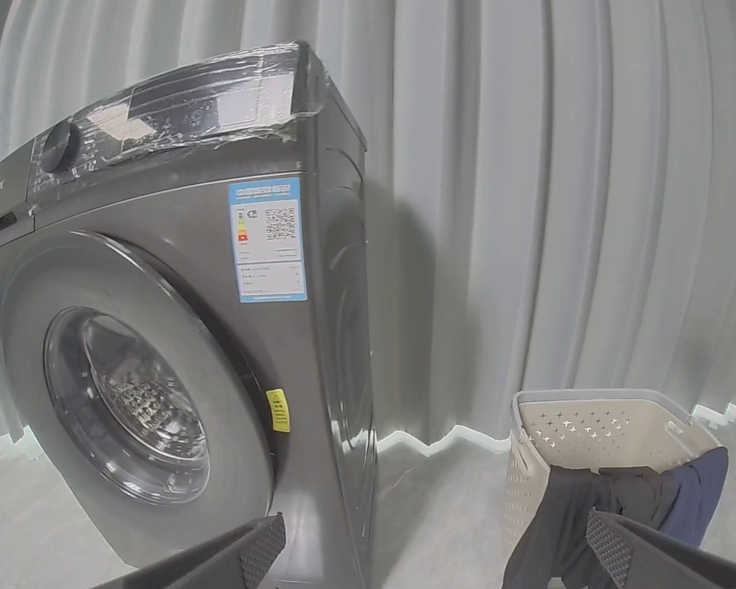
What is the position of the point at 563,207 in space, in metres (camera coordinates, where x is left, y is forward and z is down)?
(-0.506, 0.763, -0.251)

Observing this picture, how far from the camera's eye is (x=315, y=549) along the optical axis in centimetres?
39.5

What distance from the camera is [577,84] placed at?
679 millimetres

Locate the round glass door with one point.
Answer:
(127, 407)

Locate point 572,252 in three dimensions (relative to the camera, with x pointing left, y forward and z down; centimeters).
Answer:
(-53.8, 76.4, -13.2)

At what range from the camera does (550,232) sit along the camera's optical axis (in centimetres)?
80.0

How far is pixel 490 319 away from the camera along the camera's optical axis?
850mm

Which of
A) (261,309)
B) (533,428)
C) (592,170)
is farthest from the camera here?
(592,170)

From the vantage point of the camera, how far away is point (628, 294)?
76.2 cm

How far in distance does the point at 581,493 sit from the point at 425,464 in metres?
0.590

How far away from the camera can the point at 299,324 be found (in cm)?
31.2

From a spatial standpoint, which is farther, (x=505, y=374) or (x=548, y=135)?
(x=505, y=374)

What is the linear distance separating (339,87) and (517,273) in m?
0.630

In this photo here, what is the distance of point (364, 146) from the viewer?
24.11 inches

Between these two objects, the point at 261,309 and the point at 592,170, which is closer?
the point at 261,309

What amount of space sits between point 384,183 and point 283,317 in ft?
1.908

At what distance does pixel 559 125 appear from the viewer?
2.406 ft

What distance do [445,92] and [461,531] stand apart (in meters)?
1.030
